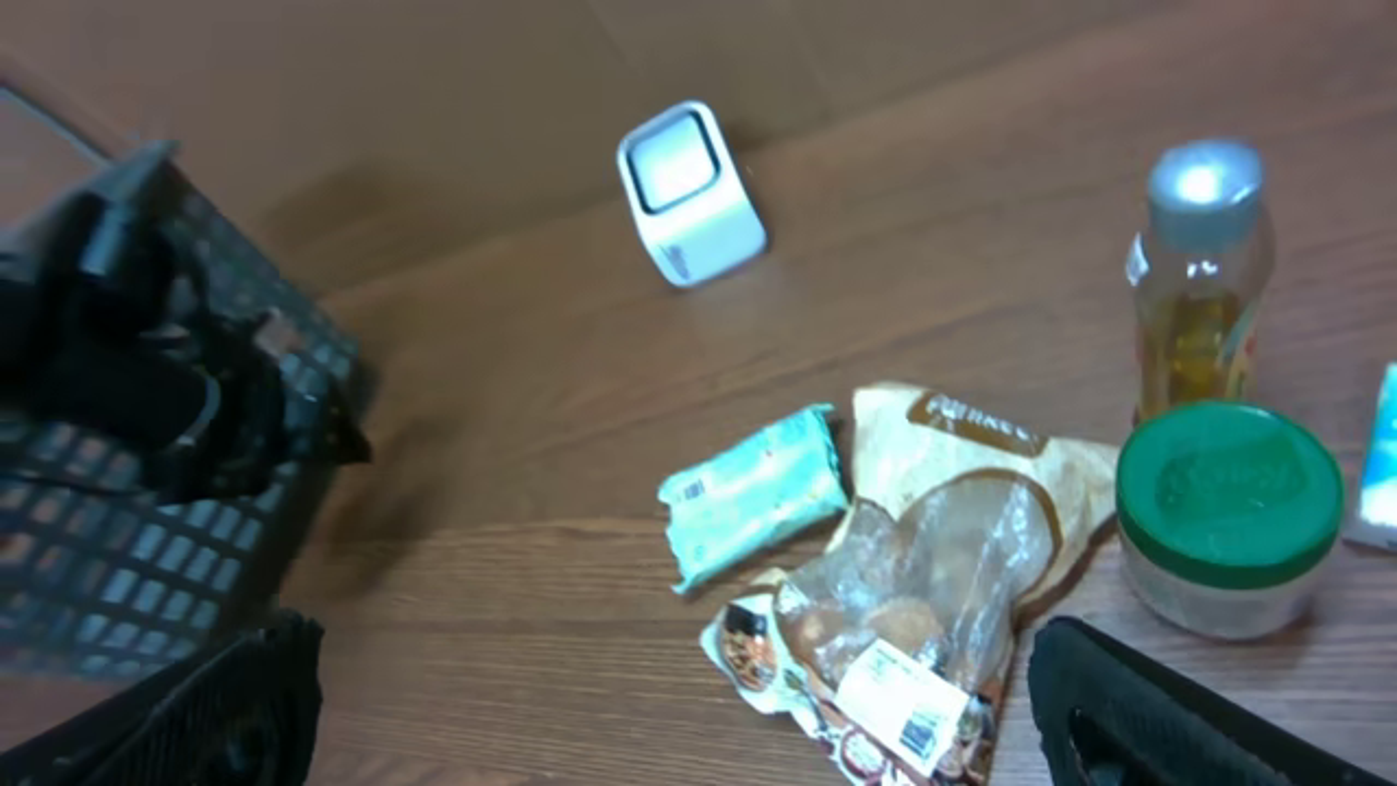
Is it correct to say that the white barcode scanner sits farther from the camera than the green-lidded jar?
yes
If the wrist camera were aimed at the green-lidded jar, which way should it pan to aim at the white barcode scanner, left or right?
left
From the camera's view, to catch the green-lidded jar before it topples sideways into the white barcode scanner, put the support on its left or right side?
left
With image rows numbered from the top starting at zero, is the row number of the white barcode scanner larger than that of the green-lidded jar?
no
